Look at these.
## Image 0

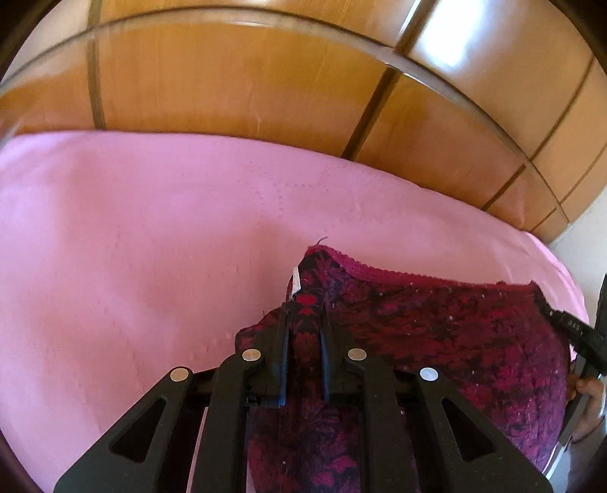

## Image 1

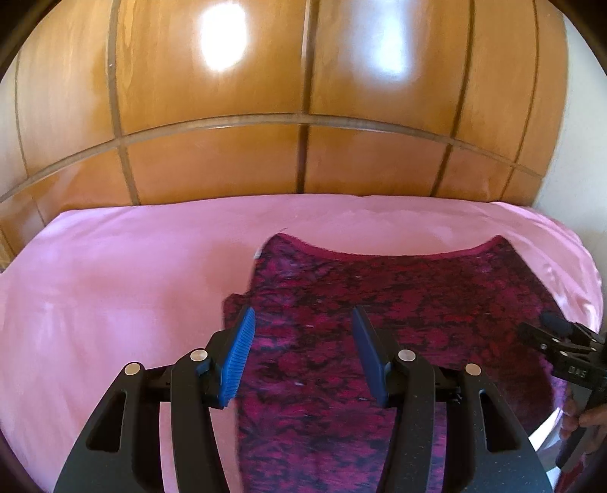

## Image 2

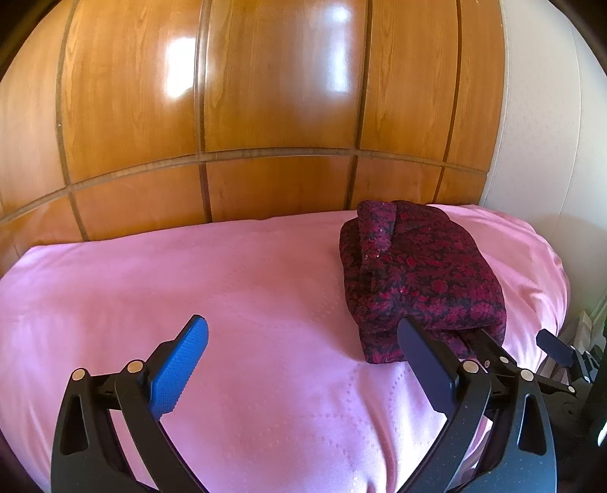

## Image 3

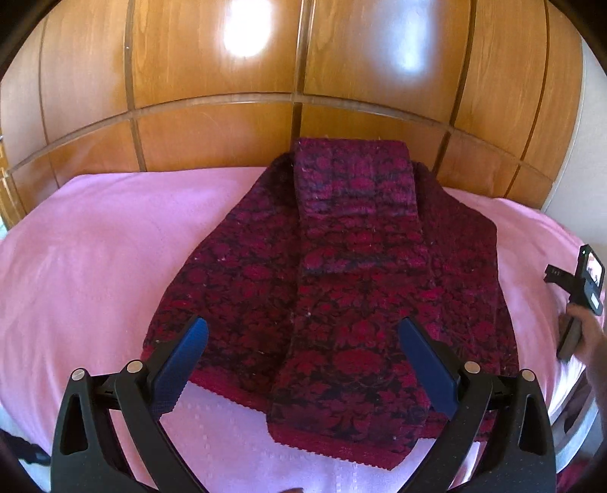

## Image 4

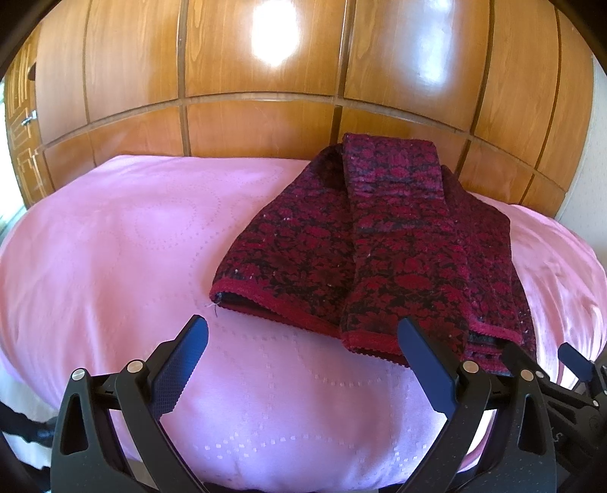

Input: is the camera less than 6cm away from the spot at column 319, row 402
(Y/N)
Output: N.
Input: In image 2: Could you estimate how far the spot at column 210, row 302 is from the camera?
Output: 30.4cm.
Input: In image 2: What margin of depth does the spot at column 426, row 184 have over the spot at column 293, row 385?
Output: 46.2cm.
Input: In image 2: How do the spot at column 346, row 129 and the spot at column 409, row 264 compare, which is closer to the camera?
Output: The spot at column 409, row 264.
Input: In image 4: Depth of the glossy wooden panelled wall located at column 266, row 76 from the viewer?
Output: 39.8cm.
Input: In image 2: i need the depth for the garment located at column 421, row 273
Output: 20.4cm.
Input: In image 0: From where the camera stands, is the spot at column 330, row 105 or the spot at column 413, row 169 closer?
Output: The spot at column 330, row 105.
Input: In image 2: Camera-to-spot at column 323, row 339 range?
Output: 26.4cm.
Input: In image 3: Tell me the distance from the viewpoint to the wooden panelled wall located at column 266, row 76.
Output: 34.7cm.
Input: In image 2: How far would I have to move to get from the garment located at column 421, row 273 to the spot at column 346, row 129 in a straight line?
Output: 43.8cm.
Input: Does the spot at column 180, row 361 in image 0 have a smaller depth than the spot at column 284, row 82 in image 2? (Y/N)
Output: Y.
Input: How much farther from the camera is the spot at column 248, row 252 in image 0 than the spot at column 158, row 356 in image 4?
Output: 8.4cm.
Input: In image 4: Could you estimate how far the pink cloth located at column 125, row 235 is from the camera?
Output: 24.7cm.
